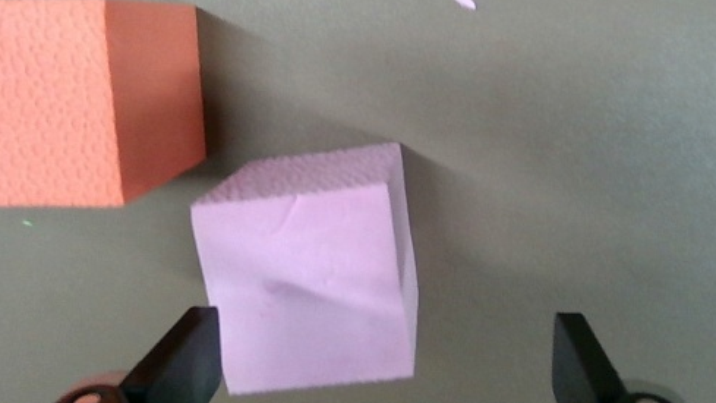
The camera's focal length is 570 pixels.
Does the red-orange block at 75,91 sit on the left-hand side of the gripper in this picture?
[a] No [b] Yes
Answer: [b] Yes
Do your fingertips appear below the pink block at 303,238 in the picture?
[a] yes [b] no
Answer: [a] yes
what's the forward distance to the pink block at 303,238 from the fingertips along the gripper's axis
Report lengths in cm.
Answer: 0.7 cm
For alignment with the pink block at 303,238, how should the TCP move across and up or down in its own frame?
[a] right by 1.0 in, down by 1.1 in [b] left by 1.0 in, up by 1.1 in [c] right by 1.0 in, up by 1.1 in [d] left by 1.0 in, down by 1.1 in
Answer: [b] left by 1.0 in, up by 1.1 in
